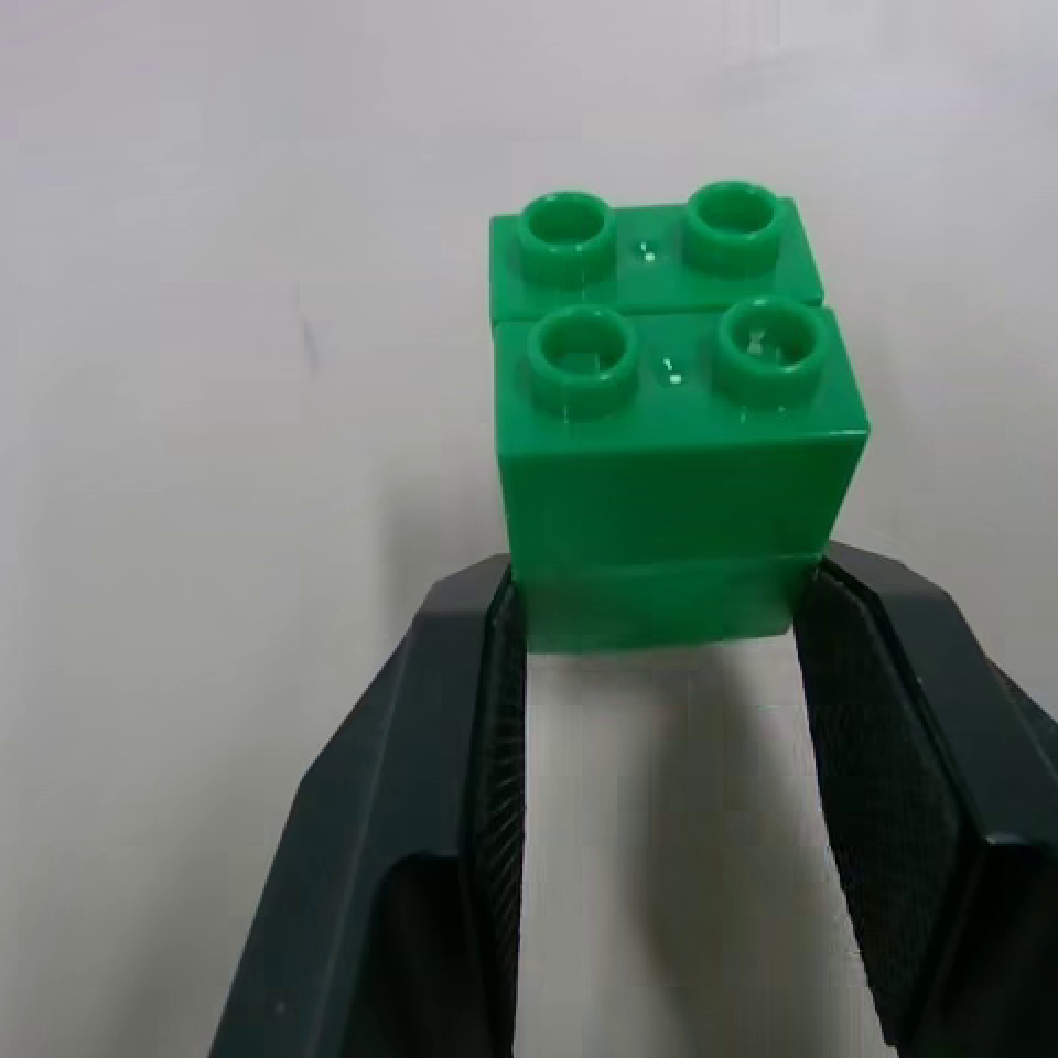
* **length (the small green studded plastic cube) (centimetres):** 5
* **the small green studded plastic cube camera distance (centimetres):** 8
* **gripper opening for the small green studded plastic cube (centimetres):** 3
